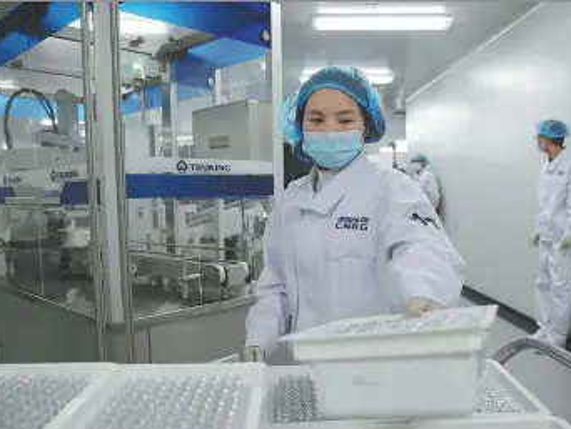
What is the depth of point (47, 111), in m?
2.12
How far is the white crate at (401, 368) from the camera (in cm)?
52.1
